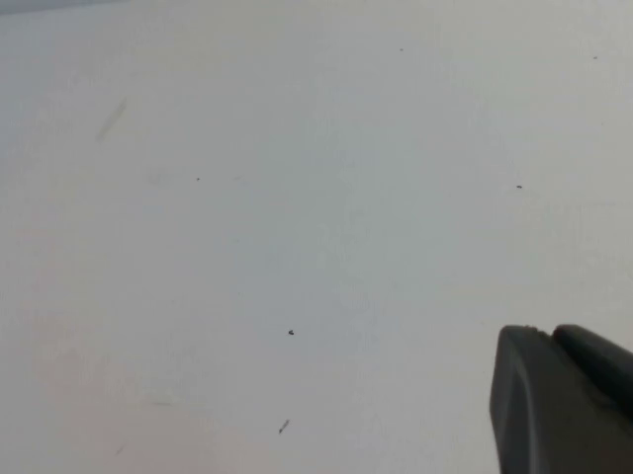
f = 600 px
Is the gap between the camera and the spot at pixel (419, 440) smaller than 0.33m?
Yes.

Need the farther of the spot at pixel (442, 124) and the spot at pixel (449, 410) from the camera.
The spot at pixel (442, 124).

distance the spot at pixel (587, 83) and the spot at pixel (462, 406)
0.231m.

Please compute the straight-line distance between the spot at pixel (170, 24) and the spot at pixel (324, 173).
0.242m.

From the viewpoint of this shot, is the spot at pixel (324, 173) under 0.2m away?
No.

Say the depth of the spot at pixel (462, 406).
0.228m.

